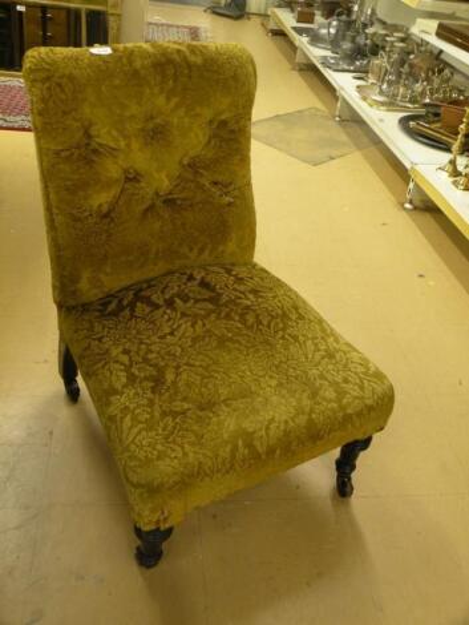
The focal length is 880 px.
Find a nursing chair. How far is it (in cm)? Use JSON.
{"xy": [184, 283], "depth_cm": 169.6}
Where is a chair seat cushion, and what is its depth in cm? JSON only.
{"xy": [217, 384], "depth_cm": 150.8}
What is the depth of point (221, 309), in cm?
164.5
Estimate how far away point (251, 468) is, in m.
1.476
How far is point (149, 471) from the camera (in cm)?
140.2
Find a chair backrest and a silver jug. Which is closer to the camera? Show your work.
Chair backrest: at (141, 161), depth ≈ 160.2 cm
Silver jug: at (338, 31), depth ≈ 395.9 cm
Compare the depths: 160.2 < 395.9
Answer: chair backrest
